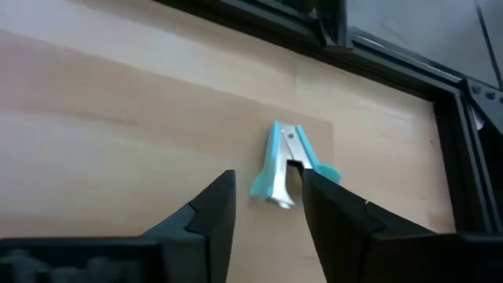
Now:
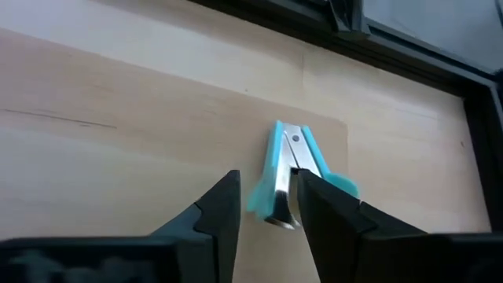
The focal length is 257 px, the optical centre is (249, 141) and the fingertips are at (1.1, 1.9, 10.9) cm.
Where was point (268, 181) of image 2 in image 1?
[269, 170]
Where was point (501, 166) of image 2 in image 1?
[462, 161]
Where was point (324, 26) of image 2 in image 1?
[313, 41]
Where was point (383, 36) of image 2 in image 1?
[365, 50]
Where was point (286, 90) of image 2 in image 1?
[281, 94]
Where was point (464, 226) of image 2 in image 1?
[431, 211]
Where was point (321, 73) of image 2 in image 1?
[312, 80]
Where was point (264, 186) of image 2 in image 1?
[265, 174]
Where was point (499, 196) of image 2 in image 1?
[460, 186]
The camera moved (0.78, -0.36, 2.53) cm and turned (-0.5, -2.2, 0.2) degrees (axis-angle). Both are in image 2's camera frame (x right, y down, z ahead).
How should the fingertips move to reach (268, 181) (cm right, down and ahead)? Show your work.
Match in image 1: (269, 170)
Lens distortion: small
Corrected for the turn = (269, 170) rotated by (0.5, 2.2, -0.2) degrees = (279, 168)
Shift in y = 168 - 181 = -13 px
Pixels from centre = 168 - 141 = 27 px
Depth = (focal length · move down - pixels from centre · move ahead) / shift = (257 · (-0.36) - 27 · 2.53) / (-13) = (-92.52 - 68.31) / (-13) = -160.83 / (-13) = 12.4 cm
Right of the camera = (x - centre x) · depth / focal length = (268 - 249) · 12.4 / 257 = 0.9 cm
Down from the camera = (y - centre y) · depth / focal length = (181 - 141) · 12.4 / 257 = 1.9 cm
From the fingertips = (right, down, depth) - fingertips = (0.9, 1.9, 12.4) - (1.1, 1.9, 10.9) = (-0.2, 0.0, 1.5) cm
If I closed now, would that point be between the fingertips? maybe
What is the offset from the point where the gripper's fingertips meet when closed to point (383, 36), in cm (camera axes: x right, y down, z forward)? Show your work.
Match in image 1: (365, 50)
Lens distortion: small
Corrected for the turn = (365, 50) rotated by (0.5, 2.2, -0.2) degrees = (377, 45)
Shift in y = 45 - 36 = 9 px, too small to triangulate
Estimated depth ≈ 17.9 cm
Right of the camera = (x - centre x) · depth / focal length = (383 - 249) · 17.9 / 257 = 9.3 cm
Down from the camera = (y - centre y) · depth / focal length = (36 - 141) · 17.9 / 257 = -7.3 cm
From the fingertips = (right, down, depth) - fingertips = (9.3, -7.3, 17.9) - (1.1, 1.9, 10.9) = (8.2, -9.2, 7.0) cm
If I closed now, would that point be between the fingertips? no
